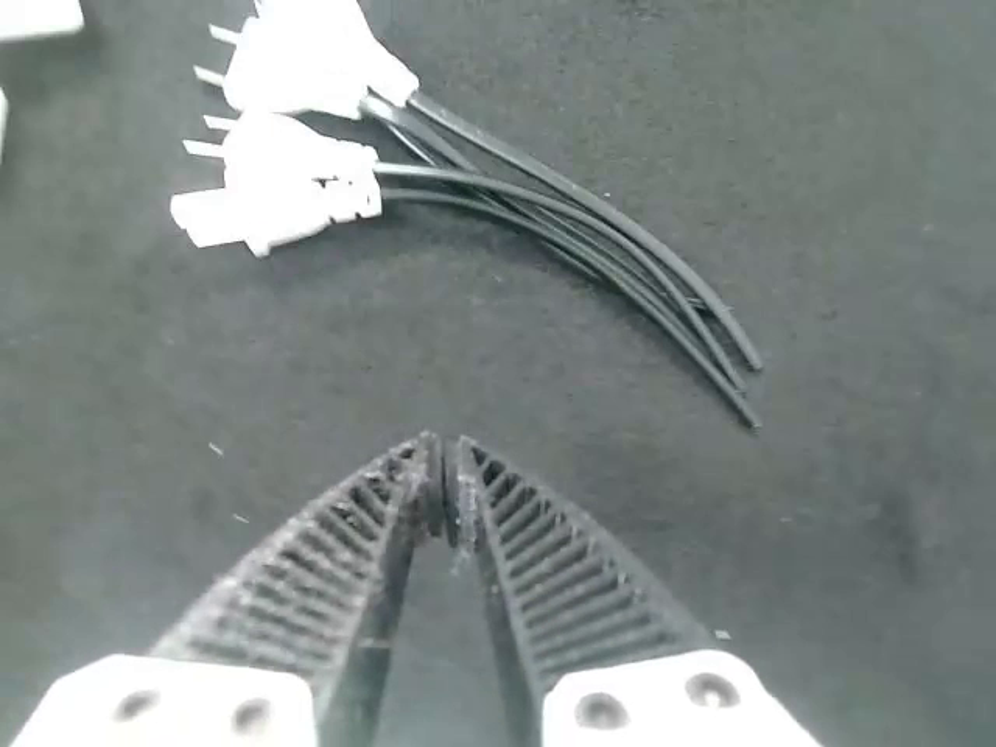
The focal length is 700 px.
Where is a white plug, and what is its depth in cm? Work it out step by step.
Pixel: (265, 143)
Edges: (279, 174), (283, 115)
Size in pixels = √((283 − 279)² + (174 − 115)²) = 59 px
Actual size ≈ 1.7 cm
Distance = focal length × actual size / size in pixels = 700 × 1.7 / 59 = 20.2 cm
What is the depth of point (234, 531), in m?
0.181
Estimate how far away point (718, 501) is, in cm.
19.8
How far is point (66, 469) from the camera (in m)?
0.179
